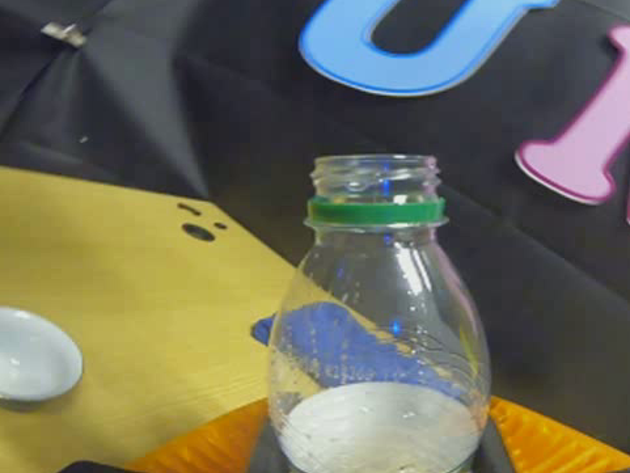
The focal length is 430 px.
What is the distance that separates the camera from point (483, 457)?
0.10 metres

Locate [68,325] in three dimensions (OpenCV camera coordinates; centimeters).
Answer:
(-22.6, 8.7, 32.4)

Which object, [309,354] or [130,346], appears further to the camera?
[130,346]

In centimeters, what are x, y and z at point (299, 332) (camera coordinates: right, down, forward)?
(-0.5, 2.8, 10.8)

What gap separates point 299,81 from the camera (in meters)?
0.65

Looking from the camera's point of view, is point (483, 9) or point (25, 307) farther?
point (483, 9)

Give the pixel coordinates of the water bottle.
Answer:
(377, 357)

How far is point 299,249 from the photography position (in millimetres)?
691

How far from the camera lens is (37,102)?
0.76 meters

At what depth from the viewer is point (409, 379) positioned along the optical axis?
0.320 feet

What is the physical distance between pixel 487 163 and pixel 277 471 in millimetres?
494

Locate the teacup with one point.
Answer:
(11, 354)

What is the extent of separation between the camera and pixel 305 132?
0.66 m

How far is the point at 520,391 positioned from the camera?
0.50m

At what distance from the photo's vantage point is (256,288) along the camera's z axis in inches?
23.20

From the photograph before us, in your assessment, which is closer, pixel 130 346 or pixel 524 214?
pixel 130 346

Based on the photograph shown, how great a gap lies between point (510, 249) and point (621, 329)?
0.635 feet

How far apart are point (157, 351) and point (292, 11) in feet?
2.14
